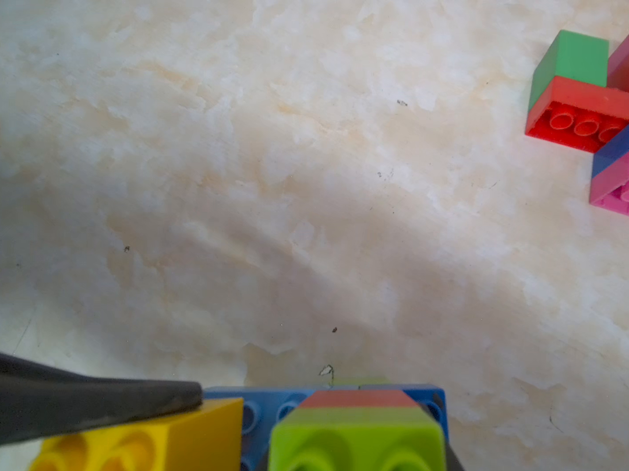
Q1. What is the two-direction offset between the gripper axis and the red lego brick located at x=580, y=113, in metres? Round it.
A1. 0.14 right; 0.08 up

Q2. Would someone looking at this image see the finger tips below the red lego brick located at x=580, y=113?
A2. yes

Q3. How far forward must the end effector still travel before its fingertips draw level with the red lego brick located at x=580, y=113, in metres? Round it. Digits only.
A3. 0.14

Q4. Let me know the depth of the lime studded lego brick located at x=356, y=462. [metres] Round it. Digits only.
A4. 0.05

